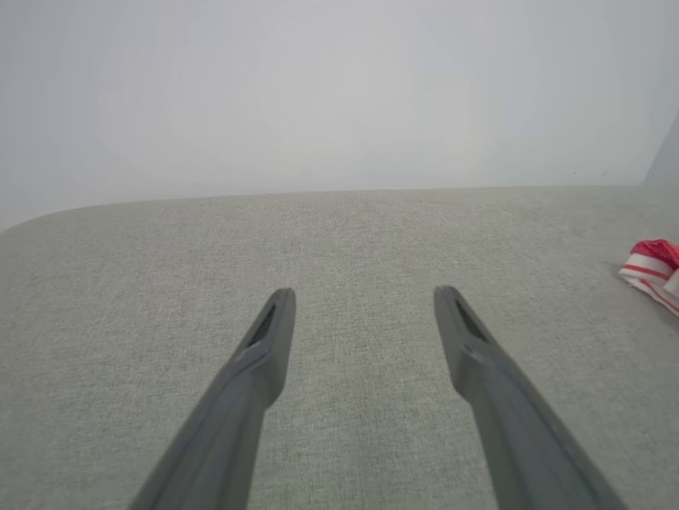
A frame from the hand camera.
**I'd like the distance from the camera to the pale wall @ 269,93.**
0.498 m.

**depth of the spot at 656,387**
0.187 m.

**The spot at 344,50 — depth?**
0.475 m.

